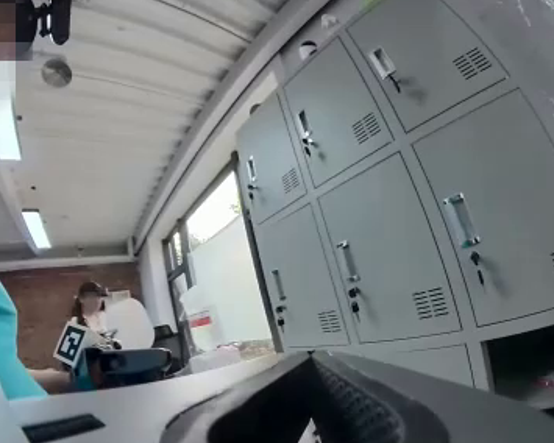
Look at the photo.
depth from camera for point (323,309)
(in cm) Number only.
Answer:
63
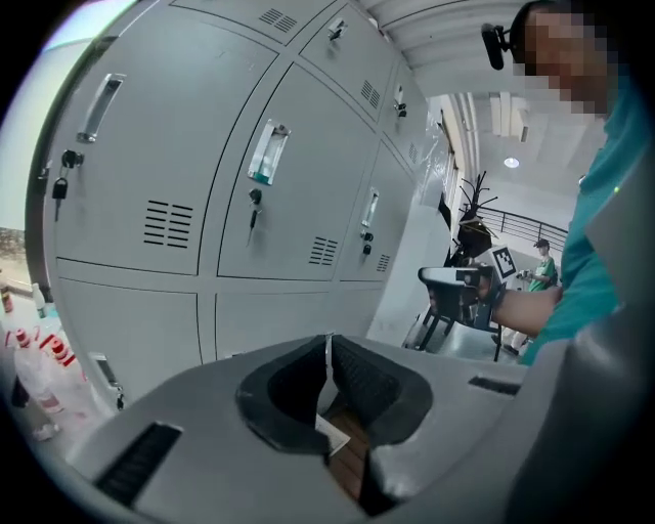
depth from camera for point (216,308)
(in cm) Number only.
Answer:
23
